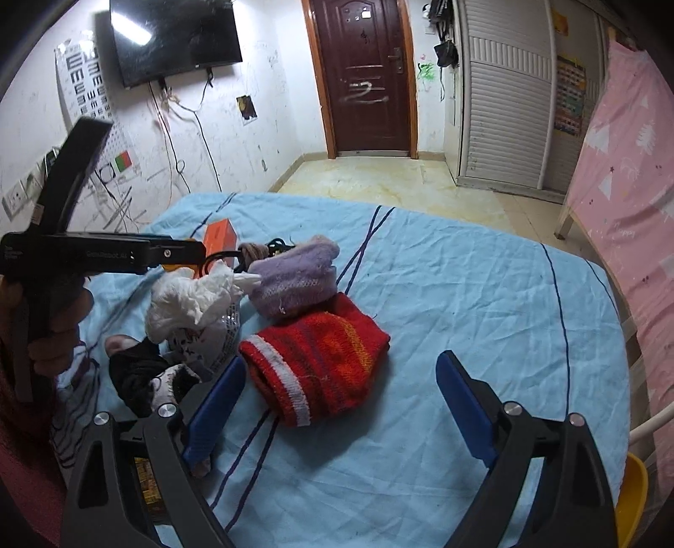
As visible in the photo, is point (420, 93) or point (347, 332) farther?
point (420, 93)

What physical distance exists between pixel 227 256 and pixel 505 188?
7.168 ft

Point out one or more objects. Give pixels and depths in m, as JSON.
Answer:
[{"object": "red sock", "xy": [320, 358], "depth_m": 0.118}, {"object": "door", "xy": [365, 76], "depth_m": 1.750}, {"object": "printed wrapper", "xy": [211, 337], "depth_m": 0.131}, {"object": "tissue", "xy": [190, 299], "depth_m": 0.112}, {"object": "table", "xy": [464, 295], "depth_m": 0.163}]

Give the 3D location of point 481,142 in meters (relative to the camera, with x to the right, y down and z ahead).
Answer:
(1.045, -1.063, 1.459)

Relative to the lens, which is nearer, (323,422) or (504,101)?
(323,422)

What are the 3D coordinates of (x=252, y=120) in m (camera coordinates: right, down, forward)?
(-0.615, -1.198, 1.502)

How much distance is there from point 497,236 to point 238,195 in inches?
12.13

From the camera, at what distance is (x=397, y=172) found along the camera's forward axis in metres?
2.013

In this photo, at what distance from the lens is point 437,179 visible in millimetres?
1870

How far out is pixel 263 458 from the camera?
107 millimetres

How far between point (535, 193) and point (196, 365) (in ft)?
7.796

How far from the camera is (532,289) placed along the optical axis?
155 mm

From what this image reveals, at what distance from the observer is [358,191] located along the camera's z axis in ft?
6.016

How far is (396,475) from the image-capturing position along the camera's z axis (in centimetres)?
9.6

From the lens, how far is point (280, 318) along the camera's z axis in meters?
0.145

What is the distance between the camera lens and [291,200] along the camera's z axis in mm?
278

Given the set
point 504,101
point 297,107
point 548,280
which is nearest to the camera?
point 548,280

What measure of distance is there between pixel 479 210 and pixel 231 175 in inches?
64.57
